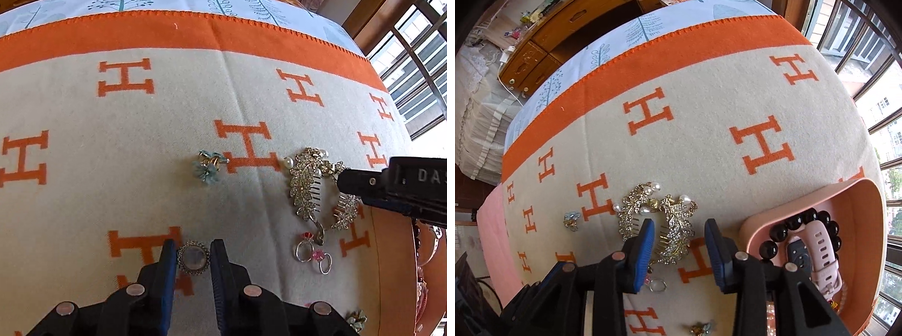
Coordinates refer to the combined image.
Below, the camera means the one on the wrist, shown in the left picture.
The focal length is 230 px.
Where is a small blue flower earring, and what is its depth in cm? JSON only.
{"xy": [357, 320], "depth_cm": 14.0}
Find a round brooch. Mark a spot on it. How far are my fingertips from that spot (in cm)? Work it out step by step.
Where the fingertips would meet: pixel (188, 249), depth ≈ 13.1 cm
Round brooch: pixel (193, 256), depth ≈ 13.0 cm
Ahead = object depth - fingertip depth = 13.0 - 13.1 = -0.1 cm
Right of the fingertips ≈ 0.3 cm
Down from the fingertips ≈ 0.4 cm
Total distance = √(ahead² + right² + down²) = √((-0.1)² + 0.3² + 0.4²) = 0.5 cm
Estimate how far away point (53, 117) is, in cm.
15.0
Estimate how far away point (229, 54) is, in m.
0.198
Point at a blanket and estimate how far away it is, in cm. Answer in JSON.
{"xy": [78, 197], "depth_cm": 13.8}
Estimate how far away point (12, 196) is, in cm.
12.9
